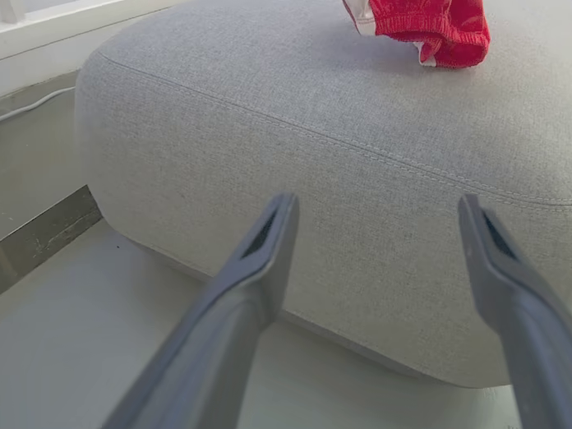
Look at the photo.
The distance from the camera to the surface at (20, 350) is 20.6 in.
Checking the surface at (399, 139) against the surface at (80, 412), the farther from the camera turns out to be the surface at (80, 412).
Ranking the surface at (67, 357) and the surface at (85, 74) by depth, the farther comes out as the surface at (67, 357).
